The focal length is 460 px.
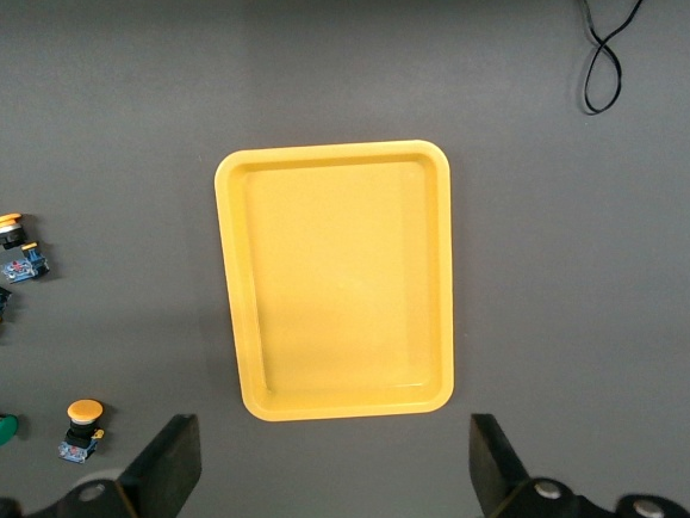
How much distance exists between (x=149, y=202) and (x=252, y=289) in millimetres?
161

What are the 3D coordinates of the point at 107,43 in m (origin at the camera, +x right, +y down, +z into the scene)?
(-0.267, -0.242, 0.526)

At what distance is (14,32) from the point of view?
20.76 inches

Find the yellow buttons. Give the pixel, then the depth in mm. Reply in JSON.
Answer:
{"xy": [7, 229], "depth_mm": 547}

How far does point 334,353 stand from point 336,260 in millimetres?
122

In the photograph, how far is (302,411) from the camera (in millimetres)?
584

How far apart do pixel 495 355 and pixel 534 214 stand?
184 mm

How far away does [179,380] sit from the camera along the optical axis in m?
0.606

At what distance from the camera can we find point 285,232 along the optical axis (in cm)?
56.0

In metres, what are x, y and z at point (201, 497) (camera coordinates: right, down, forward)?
(-0.200, 0.333, 0.640)

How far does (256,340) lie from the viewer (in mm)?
579

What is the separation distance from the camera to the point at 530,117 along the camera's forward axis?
528 mm

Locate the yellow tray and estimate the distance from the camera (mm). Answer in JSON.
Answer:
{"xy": [330, 150], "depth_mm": 518}

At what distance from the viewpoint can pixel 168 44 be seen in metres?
0.525

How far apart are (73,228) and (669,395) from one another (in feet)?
2.603

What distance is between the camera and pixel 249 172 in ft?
1.791

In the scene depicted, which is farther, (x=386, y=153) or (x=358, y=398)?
(x=358, y=398)

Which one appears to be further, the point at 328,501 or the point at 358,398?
the point at 328,501

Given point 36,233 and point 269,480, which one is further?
point 269,480
